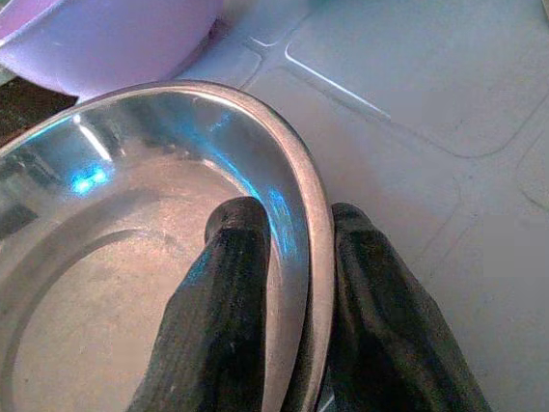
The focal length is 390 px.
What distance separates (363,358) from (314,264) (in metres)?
0.02

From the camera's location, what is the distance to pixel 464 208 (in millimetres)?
97

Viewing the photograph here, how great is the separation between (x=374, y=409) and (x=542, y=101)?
0.293ft

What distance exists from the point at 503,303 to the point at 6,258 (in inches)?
6.86

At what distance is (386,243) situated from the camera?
0.08m

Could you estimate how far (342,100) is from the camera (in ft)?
0.44

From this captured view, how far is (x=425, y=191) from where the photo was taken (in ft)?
0.34

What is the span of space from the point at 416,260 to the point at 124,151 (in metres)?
0.12

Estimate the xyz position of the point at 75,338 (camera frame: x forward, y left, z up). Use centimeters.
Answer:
(13.5, 6.9, -4.6)

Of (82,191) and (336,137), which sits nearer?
(336,137)

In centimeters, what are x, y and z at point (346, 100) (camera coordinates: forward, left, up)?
(13.4, -2.5, 3.6)

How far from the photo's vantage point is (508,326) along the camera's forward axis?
0.08m

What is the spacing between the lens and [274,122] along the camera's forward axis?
0.370 ft

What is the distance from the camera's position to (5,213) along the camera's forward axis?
159 millimetres

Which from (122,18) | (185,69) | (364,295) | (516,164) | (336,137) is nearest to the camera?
(364,295)

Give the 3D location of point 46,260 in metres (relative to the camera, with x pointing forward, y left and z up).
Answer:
(0.157, 0.093, -0.022)

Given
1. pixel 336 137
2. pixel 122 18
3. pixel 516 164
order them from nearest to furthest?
pixel 516 164
pixel 336 137
pixel 122 18

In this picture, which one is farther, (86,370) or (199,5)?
(199,5)

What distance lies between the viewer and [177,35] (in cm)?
17.2

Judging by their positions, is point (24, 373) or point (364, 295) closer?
point (364, 295)

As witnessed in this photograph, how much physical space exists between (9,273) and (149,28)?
116mm

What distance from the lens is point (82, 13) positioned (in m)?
0.15
